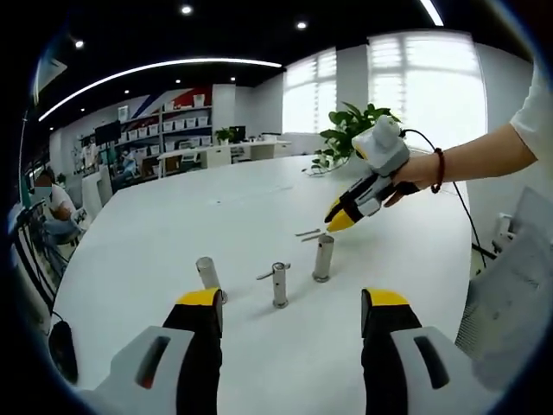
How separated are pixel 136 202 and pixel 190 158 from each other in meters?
4.274

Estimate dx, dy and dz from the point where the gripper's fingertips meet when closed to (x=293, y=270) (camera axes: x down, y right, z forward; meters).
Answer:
(0.030, 0.004, 0.147)

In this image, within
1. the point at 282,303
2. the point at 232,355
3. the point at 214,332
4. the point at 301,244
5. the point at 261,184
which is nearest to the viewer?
the point at 214,332

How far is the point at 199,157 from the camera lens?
162.16 inches

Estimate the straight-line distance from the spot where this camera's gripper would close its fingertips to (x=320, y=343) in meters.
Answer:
0.094

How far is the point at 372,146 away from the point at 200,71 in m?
5.760

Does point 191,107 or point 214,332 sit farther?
point 191,107

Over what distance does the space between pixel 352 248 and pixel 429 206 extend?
0.439m

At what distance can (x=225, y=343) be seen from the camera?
0.484ft

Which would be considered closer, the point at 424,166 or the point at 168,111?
the point at 424,166

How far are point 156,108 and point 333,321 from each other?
19.529ft

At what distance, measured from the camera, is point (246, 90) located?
4834 mm

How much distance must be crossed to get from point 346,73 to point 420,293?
3.324 meters

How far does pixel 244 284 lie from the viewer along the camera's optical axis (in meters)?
0.233

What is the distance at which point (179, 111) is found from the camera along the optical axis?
3.854 metres

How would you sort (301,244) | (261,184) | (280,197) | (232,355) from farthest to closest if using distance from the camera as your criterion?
(261,184)
(280,197)
(301,244)
(232,355)

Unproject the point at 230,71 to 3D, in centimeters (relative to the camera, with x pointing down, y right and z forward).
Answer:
(-410.3, -170.4, 403.4)

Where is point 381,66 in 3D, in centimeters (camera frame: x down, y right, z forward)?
(-215.1, 139.2, 180.9)

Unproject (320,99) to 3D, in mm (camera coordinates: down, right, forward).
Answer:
(-2186, 633, 3101)

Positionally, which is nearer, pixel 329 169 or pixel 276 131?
pixel 329 169

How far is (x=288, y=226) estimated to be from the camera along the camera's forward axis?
387mm

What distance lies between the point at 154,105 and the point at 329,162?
562.3cm

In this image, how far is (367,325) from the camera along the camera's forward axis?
0.069m

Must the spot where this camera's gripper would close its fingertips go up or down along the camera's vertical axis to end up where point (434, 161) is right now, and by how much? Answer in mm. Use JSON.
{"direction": "up", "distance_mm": 130}

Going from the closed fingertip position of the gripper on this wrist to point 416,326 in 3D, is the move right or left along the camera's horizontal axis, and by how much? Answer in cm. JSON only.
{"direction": "right", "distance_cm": 5.2}

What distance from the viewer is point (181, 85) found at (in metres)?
3.735

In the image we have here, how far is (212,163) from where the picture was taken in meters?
2.816
